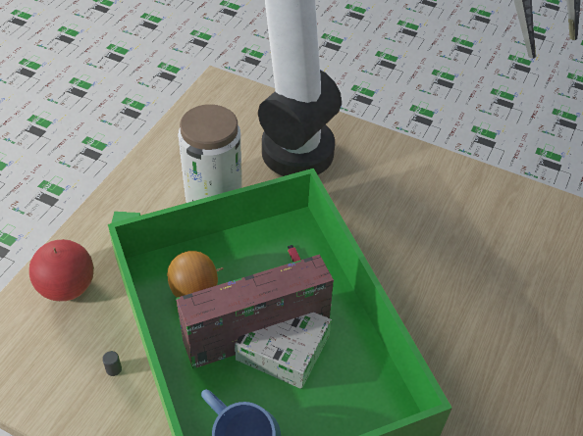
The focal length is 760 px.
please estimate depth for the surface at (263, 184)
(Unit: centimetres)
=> 106.7 centimeters
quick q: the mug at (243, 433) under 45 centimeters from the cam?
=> No
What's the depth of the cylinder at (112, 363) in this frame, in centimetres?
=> 92.8 centimeters
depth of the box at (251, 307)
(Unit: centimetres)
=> 90.7 centimeters
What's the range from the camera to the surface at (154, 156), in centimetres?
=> 120.1 centimeters
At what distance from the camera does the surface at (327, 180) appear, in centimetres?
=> 117.9 centimeters
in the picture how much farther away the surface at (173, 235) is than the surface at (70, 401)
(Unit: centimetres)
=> 14.2 centimeters
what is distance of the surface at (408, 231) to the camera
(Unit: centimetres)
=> 111.8 centimeters
